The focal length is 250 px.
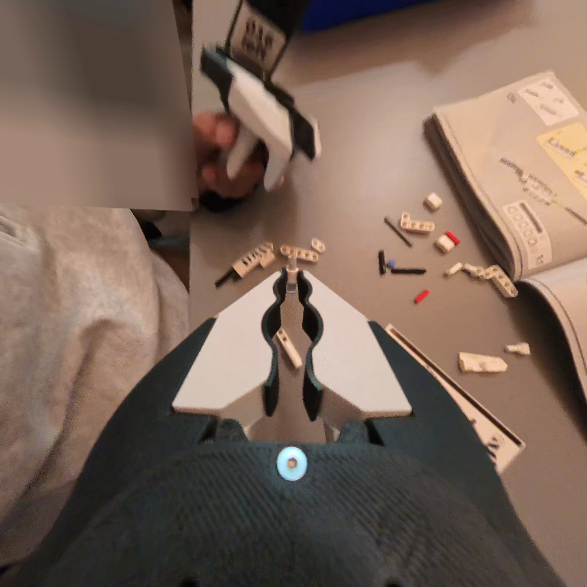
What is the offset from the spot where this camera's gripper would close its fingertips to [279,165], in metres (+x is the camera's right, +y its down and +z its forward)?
(-0.010, -0.080, 0.030)

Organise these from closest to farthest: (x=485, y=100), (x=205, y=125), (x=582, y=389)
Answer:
(x=205, y=125) → (x=582, y=389) → (x=485, y=100)

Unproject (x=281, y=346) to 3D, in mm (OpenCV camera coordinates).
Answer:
(-12, 53, 245)

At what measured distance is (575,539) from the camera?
192 millimetres

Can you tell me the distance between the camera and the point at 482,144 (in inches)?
9.40

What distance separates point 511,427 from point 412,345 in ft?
0.335

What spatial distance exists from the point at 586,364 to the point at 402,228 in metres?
0.178

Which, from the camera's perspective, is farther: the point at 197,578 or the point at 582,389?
the point at 582,389

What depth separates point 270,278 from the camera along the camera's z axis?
121 mm

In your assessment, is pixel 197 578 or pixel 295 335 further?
pixel 295 335

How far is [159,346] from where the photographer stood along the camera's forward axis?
257 millimetres

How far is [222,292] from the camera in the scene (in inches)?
10.32

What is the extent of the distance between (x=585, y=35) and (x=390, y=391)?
45.1 cm

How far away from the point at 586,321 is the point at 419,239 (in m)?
0.137

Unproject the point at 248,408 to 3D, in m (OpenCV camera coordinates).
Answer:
(-0.012, 0.032, 0.068)

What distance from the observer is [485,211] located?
22.6cm

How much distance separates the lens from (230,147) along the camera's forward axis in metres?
0.181

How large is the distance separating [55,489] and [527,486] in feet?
1.307

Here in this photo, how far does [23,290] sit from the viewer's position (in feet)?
0.557

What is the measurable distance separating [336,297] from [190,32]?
69.60 inches

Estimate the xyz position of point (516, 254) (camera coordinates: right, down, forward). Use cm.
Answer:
(19.3, -3.3, 21.3)

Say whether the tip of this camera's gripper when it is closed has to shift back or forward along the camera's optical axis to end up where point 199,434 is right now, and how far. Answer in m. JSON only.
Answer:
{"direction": "back", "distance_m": 0.094}

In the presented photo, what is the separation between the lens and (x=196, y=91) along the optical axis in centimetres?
31.1

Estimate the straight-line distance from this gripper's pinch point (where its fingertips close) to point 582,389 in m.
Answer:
0.267

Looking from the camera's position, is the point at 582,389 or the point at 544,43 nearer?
the point at 582,389

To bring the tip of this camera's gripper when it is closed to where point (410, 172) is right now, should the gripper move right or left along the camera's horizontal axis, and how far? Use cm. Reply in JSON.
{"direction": "right", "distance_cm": 12.3}

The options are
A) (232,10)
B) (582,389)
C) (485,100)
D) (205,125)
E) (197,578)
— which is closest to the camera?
(197,578)
